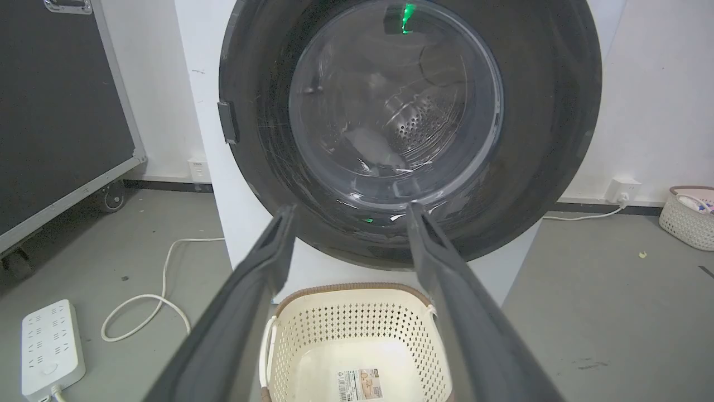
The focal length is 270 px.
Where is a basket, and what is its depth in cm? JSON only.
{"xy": [353, 347], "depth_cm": 58.5}
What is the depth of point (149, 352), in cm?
56.7
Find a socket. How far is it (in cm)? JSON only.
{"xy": [623, 185], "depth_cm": 99.6}
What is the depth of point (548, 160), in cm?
37.0
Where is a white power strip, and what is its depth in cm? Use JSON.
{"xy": [65, 367], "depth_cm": 49.9}
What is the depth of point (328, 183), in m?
0.488
